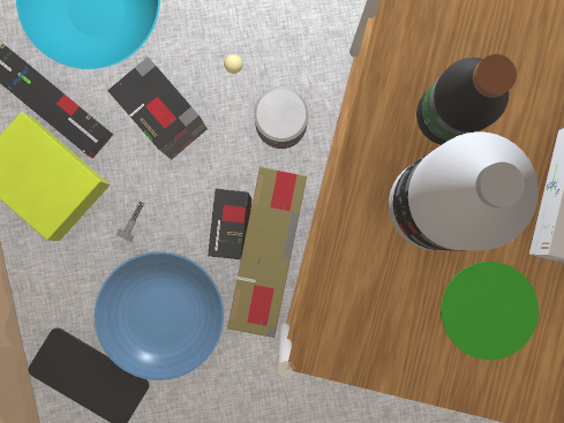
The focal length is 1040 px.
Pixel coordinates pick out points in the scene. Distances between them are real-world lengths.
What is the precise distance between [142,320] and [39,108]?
0.329 m

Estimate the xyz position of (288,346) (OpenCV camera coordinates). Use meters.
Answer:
(0.008, 0.149, 1.145)

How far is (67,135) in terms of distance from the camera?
1.465 metres

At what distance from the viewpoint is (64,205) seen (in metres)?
1.418

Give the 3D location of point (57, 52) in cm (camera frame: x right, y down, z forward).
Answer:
(-31.2, -22.1, 147.1)

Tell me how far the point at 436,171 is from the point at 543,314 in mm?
308

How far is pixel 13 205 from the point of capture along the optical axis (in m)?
1.418

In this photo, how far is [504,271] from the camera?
3.233 ft

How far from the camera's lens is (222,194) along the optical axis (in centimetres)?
132.2

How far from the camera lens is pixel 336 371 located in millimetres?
986

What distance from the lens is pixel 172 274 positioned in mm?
1488

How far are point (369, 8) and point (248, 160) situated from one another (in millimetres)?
369

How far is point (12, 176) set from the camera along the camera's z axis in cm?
142.0

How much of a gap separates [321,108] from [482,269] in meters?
0.575

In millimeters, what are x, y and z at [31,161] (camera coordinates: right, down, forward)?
(-336, -66, 1421)

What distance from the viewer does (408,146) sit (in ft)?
3.261
